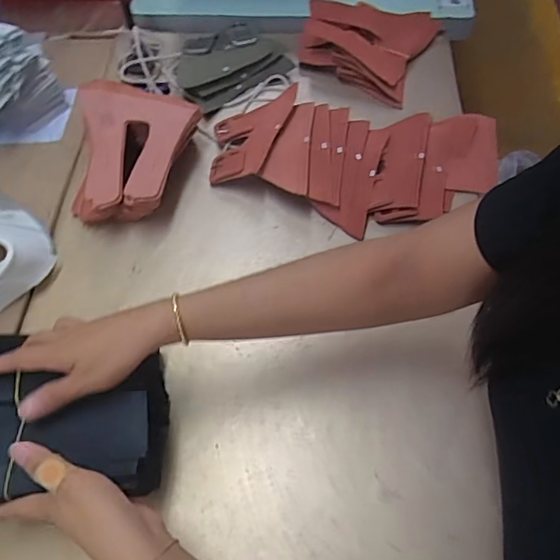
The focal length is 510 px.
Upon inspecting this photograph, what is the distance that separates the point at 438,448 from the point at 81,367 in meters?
0.32

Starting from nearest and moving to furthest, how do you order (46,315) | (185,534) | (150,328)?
(150,328) → (185,534) → (46,315)

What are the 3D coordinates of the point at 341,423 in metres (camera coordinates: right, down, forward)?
(0.060, 0.139, 0.500)

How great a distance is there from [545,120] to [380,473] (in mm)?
1587

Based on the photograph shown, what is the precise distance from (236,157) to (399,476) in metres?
0.41

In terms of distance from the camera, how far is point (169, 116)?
637 mm

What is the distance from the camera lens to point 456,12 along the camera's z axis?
30.21 inches

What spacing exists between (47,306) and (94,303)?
5.0 cm

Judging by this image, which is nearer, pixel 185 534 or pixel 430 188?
pixel 185 534

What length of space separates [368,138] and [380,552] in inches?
18.38

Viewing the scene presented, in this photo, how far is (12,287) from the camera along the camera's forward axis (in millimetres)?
554

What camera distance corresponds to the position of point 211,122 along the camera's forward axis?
0.71m

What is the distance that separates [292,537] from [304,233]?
32.6cm

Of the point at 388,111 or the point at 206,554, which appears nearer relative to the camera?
the point at 206,554

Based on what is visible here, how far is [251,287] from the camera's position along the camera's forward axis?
1.396ft

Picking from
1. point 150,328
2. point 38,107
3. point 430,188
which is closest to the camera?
point 150,328

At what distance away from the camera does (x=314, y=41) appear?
74.0 cm

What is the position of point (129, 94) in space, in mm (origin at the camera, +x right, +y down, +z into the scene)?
(-195, -241, 661)

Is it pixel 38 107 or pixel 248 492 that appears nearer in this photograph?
pixel 248 492

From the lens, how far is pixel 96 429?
42.3cm

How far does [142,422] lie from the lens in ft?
1.40

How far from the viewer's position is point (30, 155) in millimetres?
695

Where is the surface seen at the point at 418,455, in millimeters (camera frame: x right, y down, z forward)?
(128, 163, 476)
